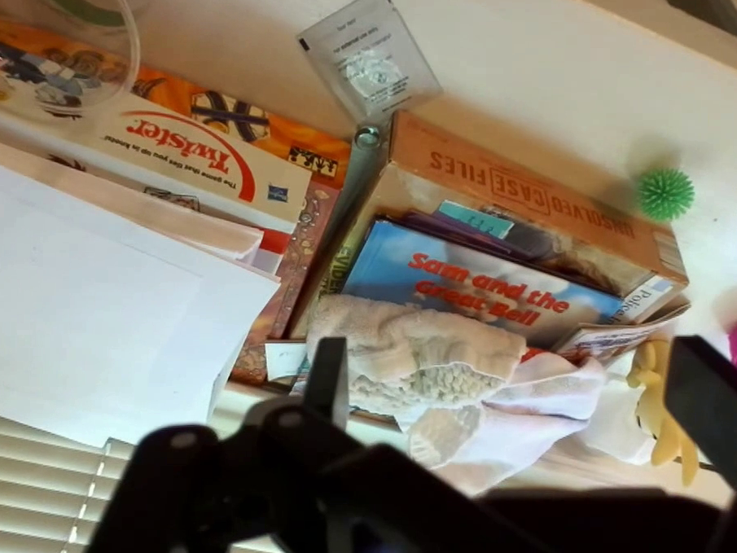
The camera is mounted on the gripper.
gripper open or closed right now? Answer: Open, jaws apart
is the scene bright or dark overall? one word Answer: Bright
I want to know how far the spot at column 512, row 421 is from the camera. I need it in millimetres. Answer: 524mm.
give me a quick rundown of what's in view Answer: A cluttered pale surface holds board game boxes, some white paper and an open box with books and cloths in or over it. A green spiky ball, a clear packet and a yellow toy sit around them. Dark gripper parts fill the bottom of the frame, with window blinds at lower left.
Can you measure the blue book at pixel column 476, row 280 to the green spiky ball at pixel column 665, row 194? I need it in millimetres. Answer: 154mm.
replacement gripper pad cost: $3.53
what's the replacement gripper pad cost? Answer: The replacement gripper pad costs $3.53.
